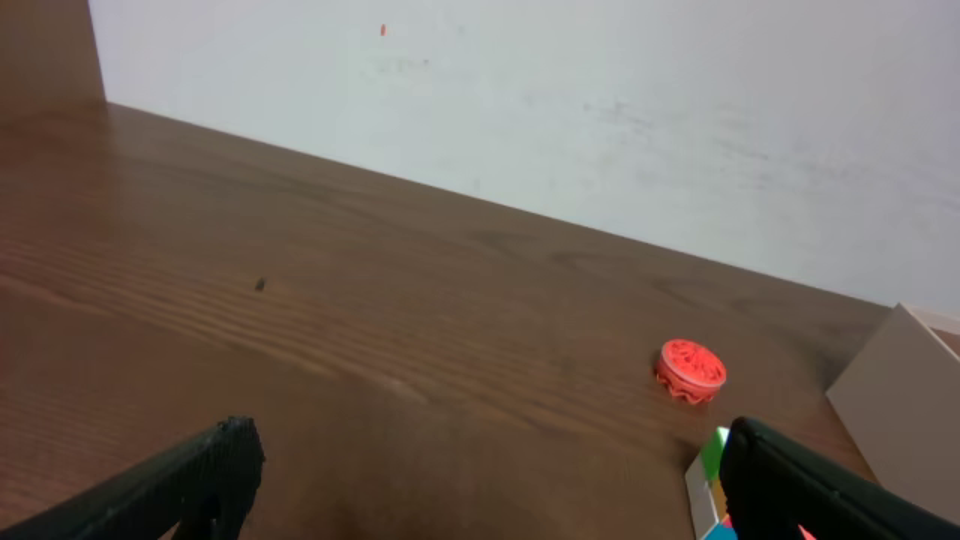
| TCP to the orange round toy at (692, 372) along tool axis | 9.1 inches |
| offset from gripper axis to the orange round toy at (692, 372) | 6.3 inches right and 6.4 inches down |
